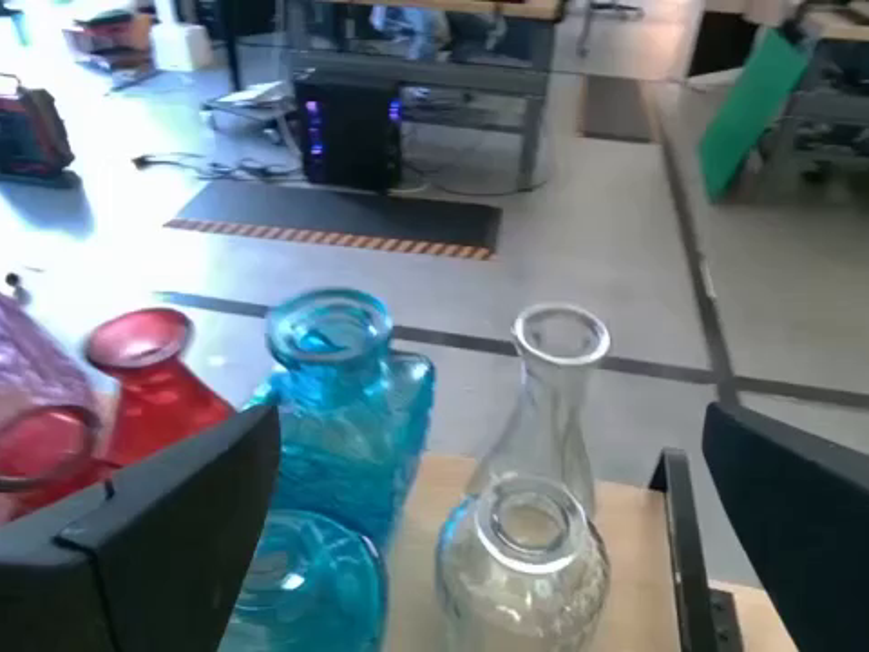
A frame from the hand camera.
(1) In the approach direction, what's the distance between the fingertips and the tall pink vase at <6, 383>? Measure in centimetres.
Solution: around 15.5 centimetres
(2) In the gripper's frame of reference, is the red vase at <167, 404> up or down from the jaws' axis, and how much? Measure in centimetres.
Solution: down: 6.5 centimetres
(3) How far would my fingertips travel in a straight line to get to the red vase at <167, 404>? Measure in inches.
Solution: around 7.6 inches
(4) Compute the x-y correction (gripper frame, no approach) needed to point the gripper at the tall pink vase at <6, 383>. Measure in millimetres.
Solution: left: 220 millimetres, down: 69 millimetres
